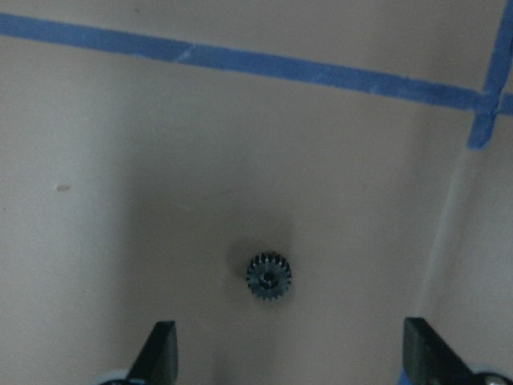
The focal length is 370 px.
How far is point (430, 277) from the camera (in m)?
0.186
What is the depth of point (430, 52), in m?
0.166
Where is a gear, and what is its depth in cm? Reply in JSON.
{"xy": [269, 276], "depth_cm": 18.2}
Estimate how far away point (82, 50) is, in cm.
17.2
